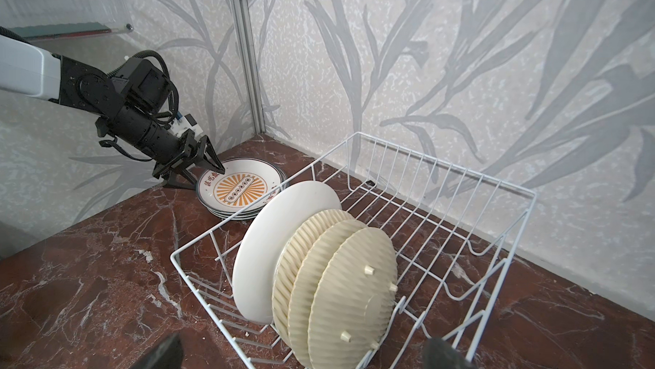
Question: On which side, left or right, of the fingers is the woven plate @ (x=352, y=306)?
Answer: For the woven plate @ (x=352, y=306), it's right.

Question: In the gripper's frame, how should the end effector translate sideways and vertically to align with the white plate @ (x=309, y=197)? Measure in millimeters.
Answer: Move the gripper 9 millimeters to the right and 40 millimeters down.

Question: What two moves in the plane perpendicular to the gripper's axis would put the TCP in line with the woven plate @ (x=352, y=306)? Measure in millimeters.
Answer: To line the gripper up with the woven plate @ (x=352, y=306) in its own frame, it should move 54 millimeters to the right and 116 millimeters down.

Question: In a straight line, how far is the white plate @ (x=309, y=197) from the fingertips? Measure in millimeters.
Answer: Close to 225 millimeters.

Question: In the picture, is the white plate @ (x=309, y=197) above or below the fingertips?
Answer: In the picture, the white plate @ (x=309, y=197) is above the fingertips.

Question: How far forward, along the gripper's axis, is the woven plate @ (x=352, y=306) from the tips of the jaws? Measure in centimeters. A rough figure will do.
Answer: 13 centimeters.

